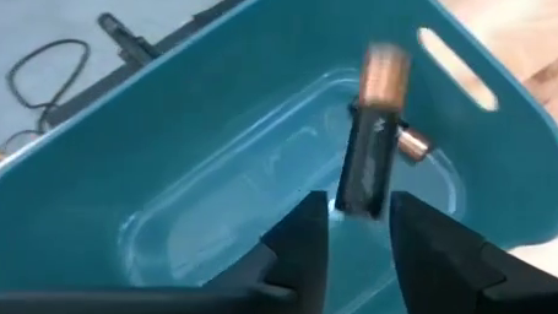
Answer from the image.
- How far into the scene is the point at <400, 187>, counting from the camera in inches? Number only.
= 8.2
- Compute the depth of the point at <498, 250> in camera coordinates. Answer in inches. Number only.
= 2.6
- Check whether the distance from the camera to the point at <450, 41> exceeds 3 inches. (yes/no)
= yes
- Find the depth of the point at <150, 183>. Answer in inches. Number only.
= 8.7
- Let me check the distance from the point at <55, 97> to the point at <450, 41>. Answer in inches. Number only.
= 51.5
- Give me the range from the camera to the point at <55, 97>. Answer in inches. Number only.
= 48.7
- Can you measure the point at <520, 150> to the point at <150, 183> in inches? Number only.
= 7.1
